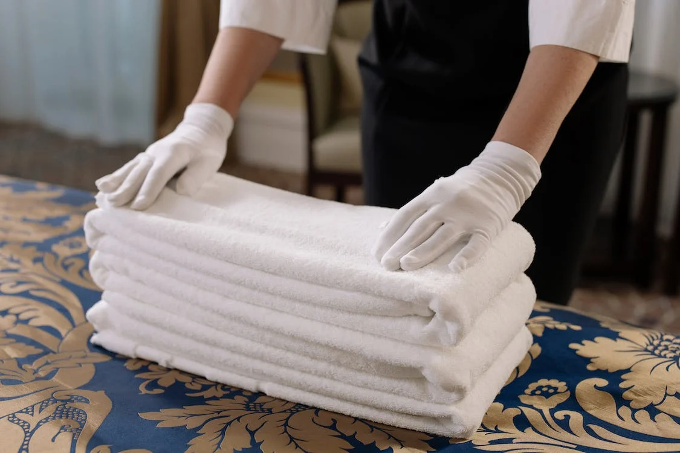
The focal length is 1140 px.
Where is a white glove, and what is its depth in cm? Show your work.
Position in the image: (460, 211)
Edges: (381, 263), (536, 160)
Size in the image = sqrt((536 - 381)^2 + (263 - 160)^2) = 186 px
Actual size: about 18.2 cm
Depth = focal length * actual size / size in the image = 1140 * 18.2 / 186 = 111.5 cm
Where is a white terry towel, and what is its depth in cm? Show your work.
Position in the image: (309, 252)
Edges: (92, 211), (506, 285)
Size in the image = sqrt((506 - 92)^2 + (285 - 211)^2) = 421 px
Actual size: about 41.1 cm
Depth = focal length * actual size / size in the image = 1140 * 41.1 / 421 = 111.3 cm
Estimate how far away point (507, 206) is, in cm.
115.1
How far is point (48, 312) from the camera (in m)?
1.289
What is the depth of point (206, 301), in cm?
113.3
